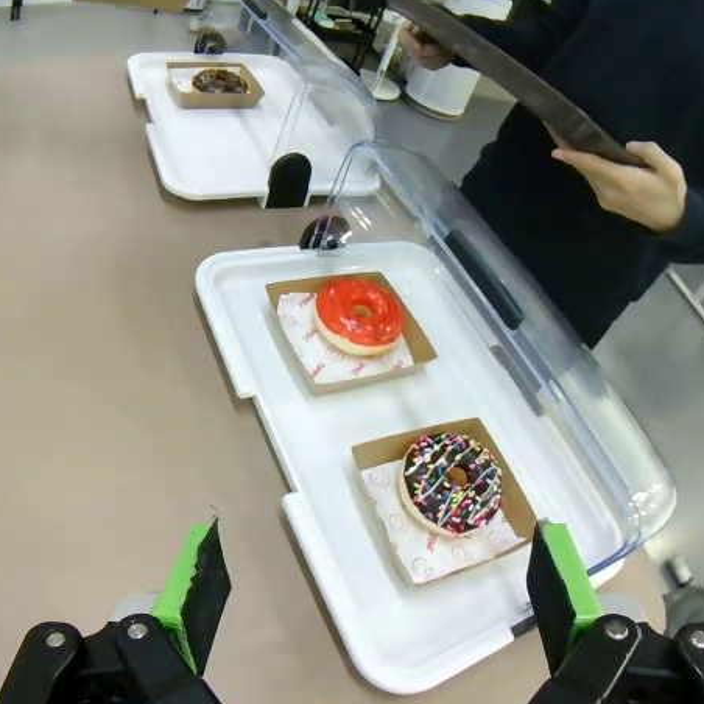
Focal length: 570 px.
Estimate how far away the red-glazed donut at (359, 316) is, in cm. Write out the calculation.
True size ~ 8.9 cm
Edges: (316, 316), (402, 316)
Size in pixels = 402 - 316 = 86 px
Distance from the camera = focal length * true size / size in pixels = 570 * 8.9 / 86 = 59.0 cm
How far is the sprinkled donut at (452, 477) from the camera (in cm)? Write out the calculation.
True size ~ 9.1 cm
Edges: (450, 433), (450, 535)
Size in pixels = 535 - 433 = 102 px
Distance from the camera = focal length * true size / size in pixels = 570 * 9.1 / 102 = 50.9 cm
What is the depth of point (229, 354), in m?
0.500
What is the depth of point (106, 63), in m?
0.818
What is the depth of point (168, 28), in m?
3.039
